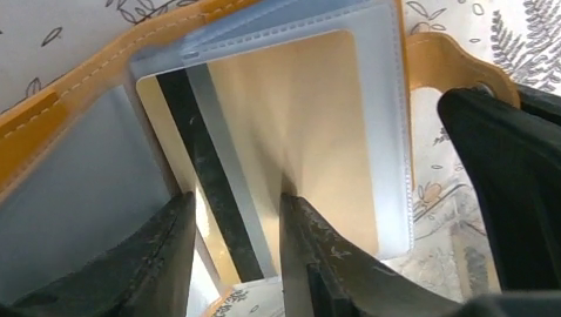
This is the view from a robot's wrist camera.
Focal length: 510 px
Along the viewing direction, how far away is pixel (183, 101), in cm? 12.6 cm.
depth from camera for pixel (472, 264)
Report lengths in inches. 10.2 in from the camera.
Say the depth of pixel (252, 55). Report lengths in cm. 12.4 cm or so.
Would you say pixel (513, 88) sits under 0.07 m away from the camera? nope
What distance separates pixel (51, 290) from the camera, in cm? It's 7.5 cm away.
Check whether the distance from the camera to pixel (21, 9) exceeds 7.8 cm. yep
